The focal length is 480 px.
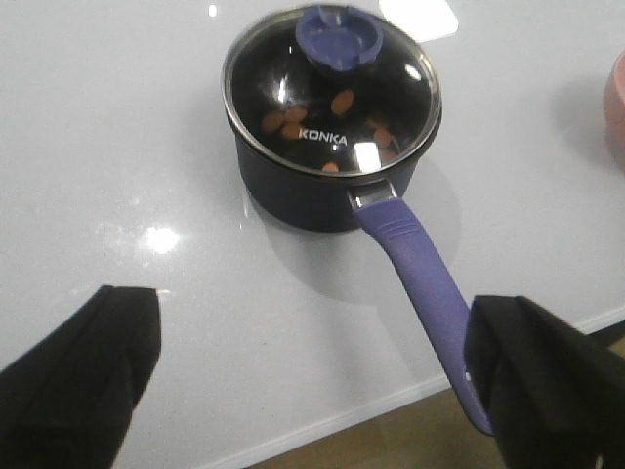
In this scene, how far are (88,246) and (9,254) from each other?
0.061 m

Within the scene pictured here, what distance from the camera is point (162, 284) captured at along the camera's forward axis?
38.4 centimetres

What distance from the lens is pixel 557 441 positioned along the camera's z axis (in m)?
0.072

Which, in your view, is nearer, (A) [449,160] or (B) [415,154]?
(B) [415,154]

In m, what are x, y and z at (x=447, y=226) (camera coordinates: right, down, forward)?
(0.119, 0.012, 0.426)

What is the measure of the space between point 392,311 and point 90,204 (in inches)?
10.75

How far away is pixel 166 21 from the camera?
547mm

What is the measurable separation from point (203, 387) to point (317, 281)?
0.386 feet

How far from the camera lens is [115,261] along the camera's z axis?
0.393 metres

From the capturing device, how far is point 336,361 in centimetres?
36.4

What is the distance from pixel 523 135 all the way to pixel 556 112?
53 mm

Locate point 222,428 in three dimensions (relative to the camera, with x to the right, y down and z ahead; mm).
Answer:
(-63, 149, 334)

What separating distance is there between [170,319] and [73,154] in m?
0.191

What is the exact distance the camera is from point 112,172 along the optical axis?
43.8 centimetres

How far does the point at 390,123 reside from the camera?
0.359 meters

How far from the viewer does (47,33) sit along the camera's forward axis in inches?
20.68

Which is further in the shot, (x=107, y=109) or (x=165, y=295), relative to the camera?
(x=107, y=109)

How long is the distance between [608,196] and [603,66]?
18.6cm

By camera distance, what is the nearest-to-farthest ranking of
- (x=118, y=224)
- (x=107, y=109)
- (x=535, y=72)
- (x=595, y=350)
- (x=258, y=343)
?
(x=595, y=350) → (x=258, y=343) → (x=118, y=224) → (x=107, y=109) → (x=535, y=72)

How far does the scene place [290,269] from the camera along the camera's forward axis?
399 mm

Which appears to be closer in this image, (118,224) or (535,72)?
(118,224)

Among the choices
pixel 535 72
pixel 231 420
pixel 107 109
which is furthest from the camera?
pixel 535 72

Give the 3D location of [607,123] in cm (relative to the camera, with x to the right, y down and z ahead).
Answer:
(28.2, -8.5, 46.3)
